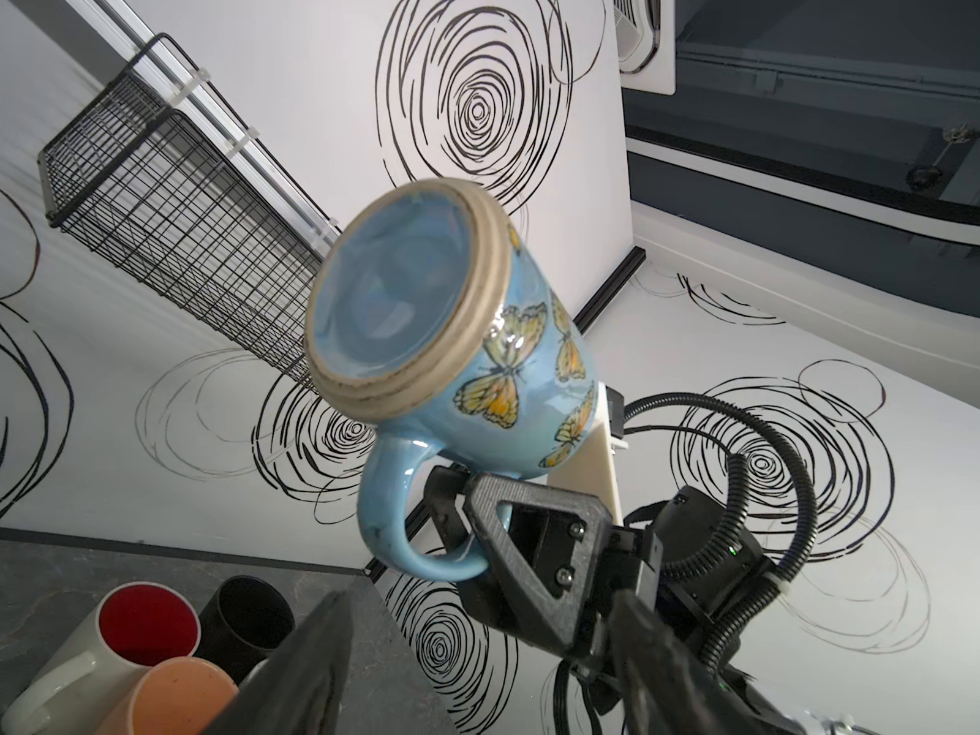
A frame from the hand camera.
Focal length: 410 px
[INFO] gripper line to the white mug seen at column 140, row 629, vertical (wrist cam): Down 26.6 centimetres
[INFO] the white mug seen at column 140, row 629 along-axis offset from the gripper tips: 17.4 centimetres
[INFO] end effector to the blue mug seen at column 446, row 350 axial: 4.4 centimetres
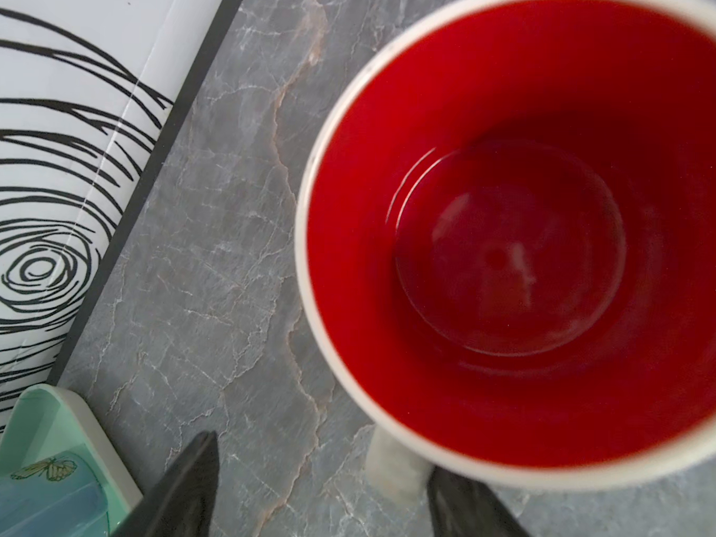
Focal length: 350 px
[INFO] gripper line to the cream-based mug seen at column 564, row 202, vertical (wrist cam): Up 4.6 centimetres
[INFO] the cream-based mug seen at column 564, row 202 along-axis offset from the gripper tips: 5.2 centimetres
